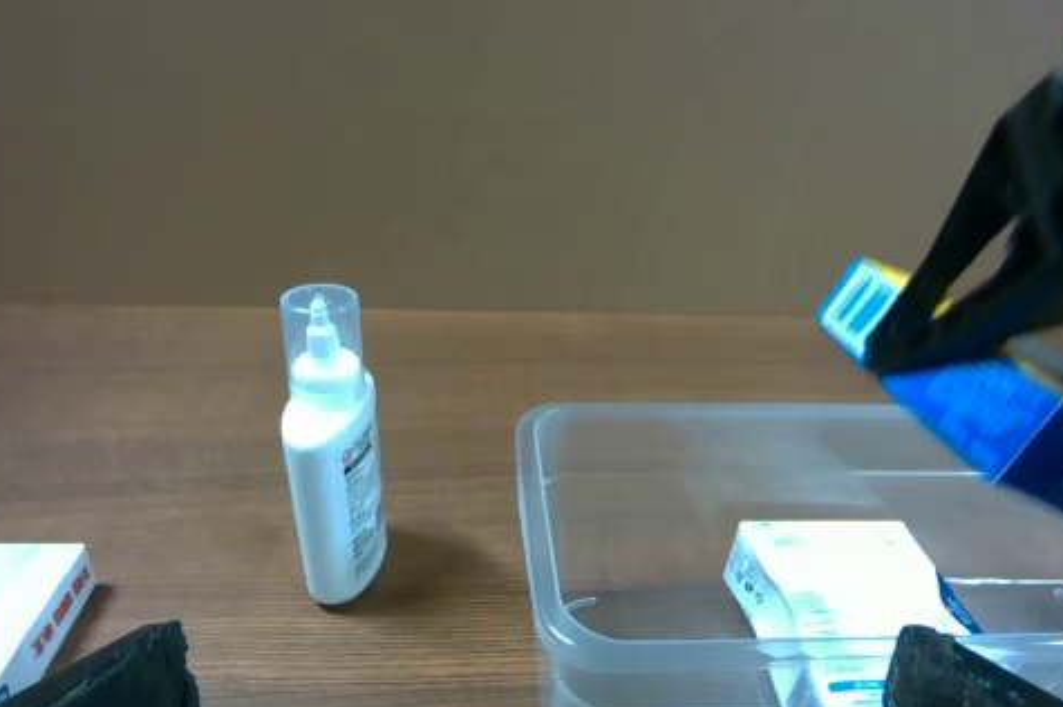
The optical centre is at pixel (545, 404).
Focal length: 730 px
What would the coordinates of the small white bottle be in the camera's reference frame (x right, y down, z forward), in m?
(-0.084, 0.004, 0.286)
